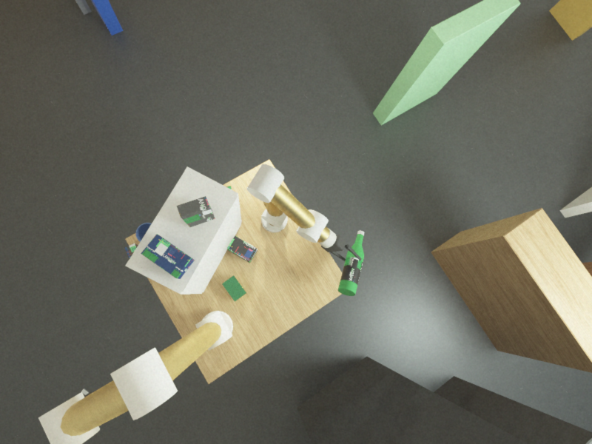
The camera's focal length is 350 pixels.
Seen from the camera, the box at <196, 212> lies at a depth of 0.99 m.
By my estimate, the bottle at <352, 268> is 1.51 m from the camera.
The actual distance between the bottle at <352, 268> and the sponge at <234, 288> is close to 0.52 m.
Relative to the camera, pixel <358, 237> sits at a depth of 1.62 m.
Relative to the camera, the sponge at <234, 288> sits at a depth of 1.55 m.
In camera coordinates, pixel <352, 254> has a depth of 1.55 m.
